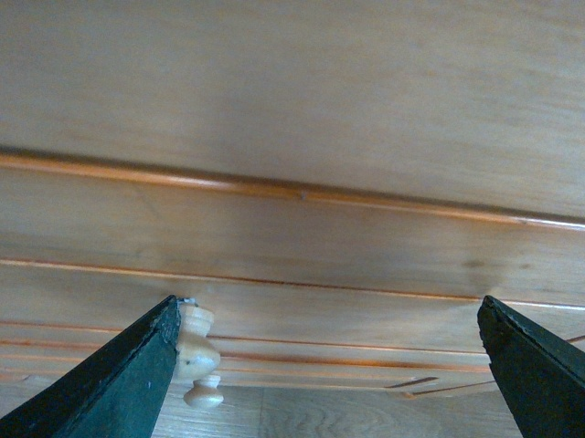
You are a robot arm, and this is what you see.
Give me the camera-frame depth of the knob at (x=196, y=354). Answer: ~0.105 m
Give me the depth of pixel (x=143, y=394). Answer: ~0.080 m
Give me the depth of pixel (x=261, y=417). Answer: ~0.417 m
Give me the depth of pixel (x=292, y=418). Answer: ~0.425 m
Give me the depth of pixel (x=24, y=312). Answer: ~0.111 m
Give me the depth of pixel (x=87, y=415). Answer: ~0.062 m
